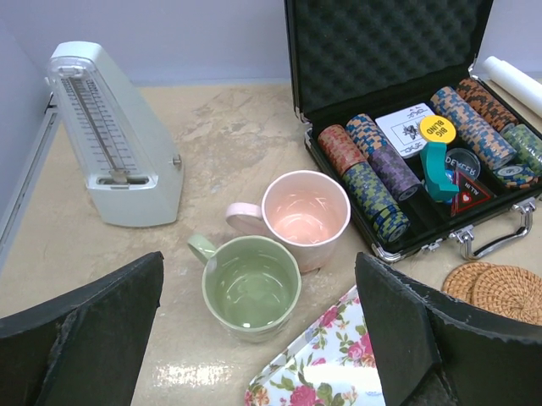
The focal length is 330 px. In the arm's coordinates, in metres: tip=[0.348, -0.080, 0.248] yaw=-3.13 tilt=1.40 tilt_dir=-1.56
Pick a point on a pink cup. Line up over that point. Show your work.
Pink cup: pixel (303, 211)
Going straight down, the gripper lands at: (267, 330)
Error right in the image ~ 0.042 m
Error up in the image ~ 0.150 m
Image right, in the arm's axes = (cos(yaw), sin(yaw)) = (cos(-3.13), sin(-3.13)) = (-1.000, -0.012)
Image up, in the arm's axes = (-sin(yaw), cos(yaw)) = (0.012, -1.000)
Move = error right * image right + error up * image up = 0.042 * (-1.000, -0.012) + 0.150 * (0.012, -1.000) = (-0.040, -0.151) m
Target = tip + move = (0.348, -0.080) + (-0.040, -0.151) = (0.308, -0.231) m
Distance to move = sqrt((-0.040)**2 + (-0.151)**2) = 0.156 m
Already lined up (within 0.02 m)? 0.156 >= 0.02, so no
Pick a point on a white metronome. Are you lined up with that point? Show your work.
White metronome: pixel (130, 162)
Going straight down, the gripper lands at: (267, 330)
Error right in the image ~ -0.145 m
Error up in the image ~ 0.165 m
Image right, in the arm's axes = (cos(yaw), sin(yaw)) = (cos(-3.13), sin(-3.13)) = (-1.000, -0.012)
Image up, in the arm's axes = (-sin(yaw), cos(yaw)) = (0.012, -1.000)
Move = error right * image right + error up * image up = -0.145 * (-1.000, -0.012) + 0.165 * (0.012, -1.000) = (0.147, -0.163) m
Target = tip + move = (0.348, -0.080) + (0.147, -0.163) = (0.495, -0.243) m
Distance to move = sqrt(0.147**2 + (-0.163)**2) = 0.219 m
Lined up (within 0.02 m)? 0.219 >= 0.02, so no
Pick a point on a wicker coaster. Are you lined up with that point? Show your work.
Wicker coaster: pixel (505, 291)
Going straight down, the gripper lands at: (267, 330)
Error right in the image ~ 0.261 m
Error up in the image ~ 0.051 m
Image right, in the arm's axes = (cos(yaw), sin(yaw)) = (cos(-3.13), sin(-3.13)) = (-1.000, -0.012)
Image up, in the arm's axes = (-sin(yaw), cos(yaw)) = (0.012, -1.000)
Move = error right * image right + error up * image up = 0.261 * (-1.000, -0.012) + 0.051 * (0.012, -1.000) = (-0.260, -0.054) m
Target = tip + move = (0.348, -0.080) + (-0.260, -0.054) = (0.088, -0.134) m
Distance to move = sqrt((-0.260)**2 + (-0.054)**2) = 0.266 m
Lined up (within 0.02 m)? 0.266 >= 0.02, so no
